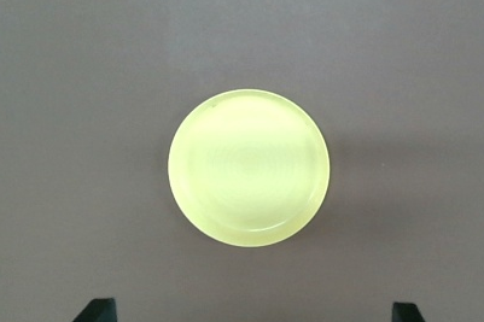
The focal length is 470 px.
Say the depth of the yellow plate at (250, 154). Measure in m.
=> The camera is 0.549 m from the yellow plate at (250, 154).
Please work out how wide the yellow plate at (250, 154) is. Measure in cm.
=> 18.7 cm wide.
